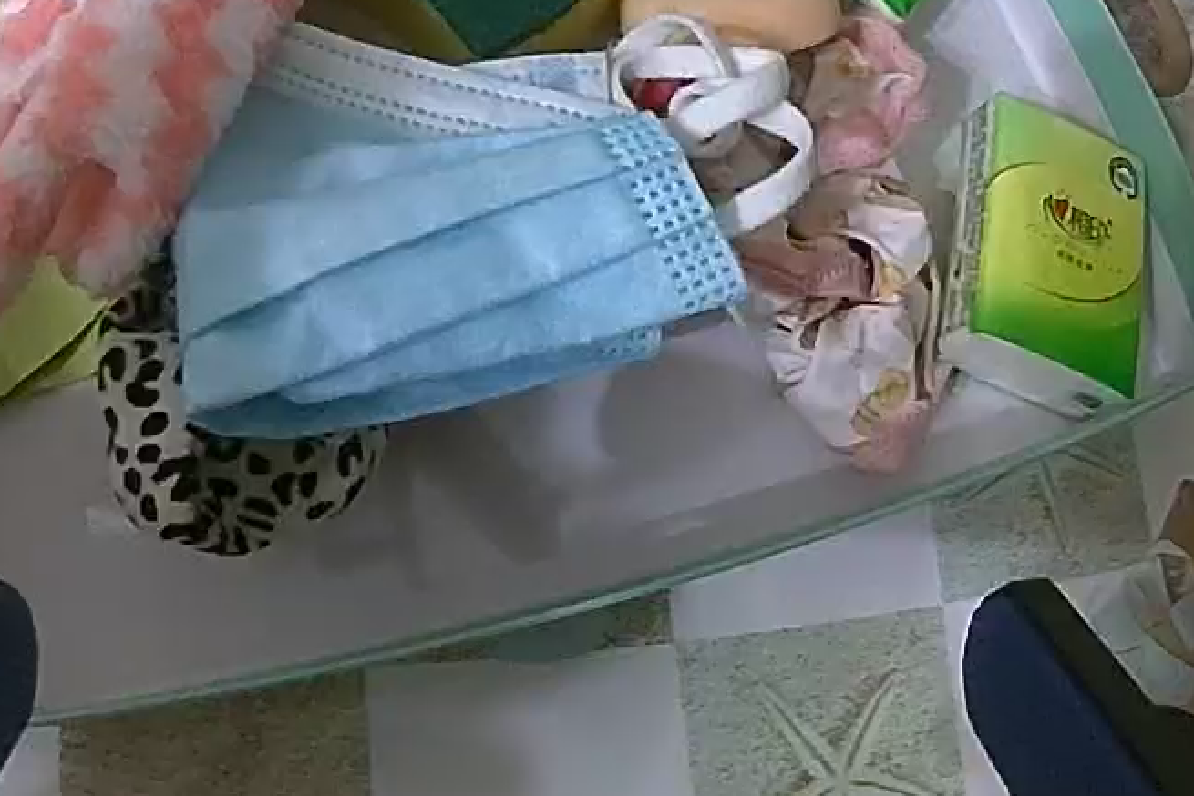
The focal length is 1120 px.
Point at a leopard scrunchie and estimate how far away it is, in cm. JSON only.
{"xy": [228, 463], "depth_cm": 17.7}
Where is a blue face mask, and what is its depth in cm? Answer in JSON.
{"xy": [454, 266], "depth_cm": 16.6}
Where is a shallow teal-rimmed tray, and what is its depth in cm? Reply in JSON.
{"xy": [1056, 430], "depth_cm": 23.1}
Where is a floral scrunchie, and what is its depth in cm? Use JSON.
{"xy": [855, 285], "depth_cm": 21.7}
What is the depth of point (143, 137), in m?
0.168
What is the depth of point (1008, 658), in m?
0.094
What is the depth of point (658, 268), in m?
0.171
